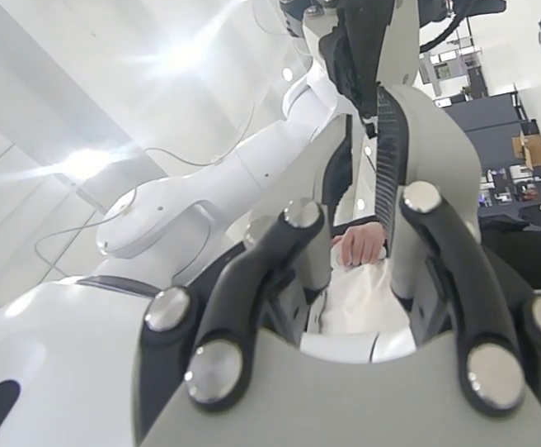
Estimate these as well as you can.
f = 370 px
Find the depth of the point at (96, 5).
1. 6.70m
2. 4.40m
2.
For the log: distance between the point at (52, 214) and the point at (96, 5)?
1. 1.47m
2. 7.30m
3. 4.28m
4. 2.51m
4.
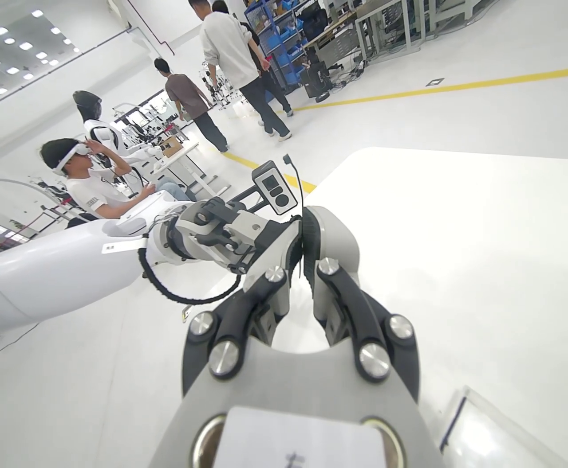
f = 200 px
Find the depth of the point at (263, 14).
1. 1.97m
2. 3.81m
2.
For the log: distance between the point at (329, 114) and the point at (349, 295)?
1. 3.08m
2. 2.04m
1.
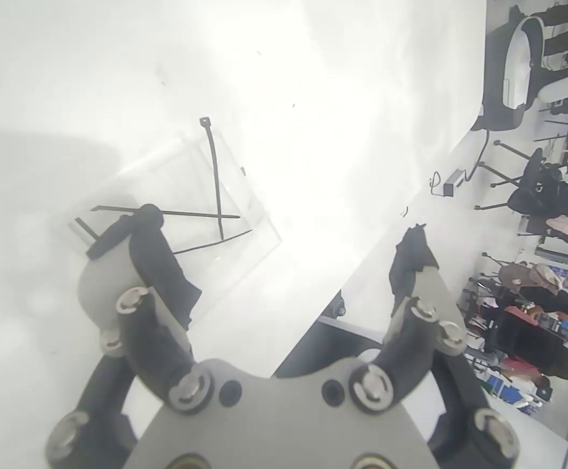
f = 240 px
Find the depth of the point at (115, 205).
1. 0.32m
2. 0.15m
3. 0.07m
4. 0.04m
2.
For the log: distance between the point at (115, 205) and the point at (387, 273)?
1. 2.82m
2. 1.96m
2.
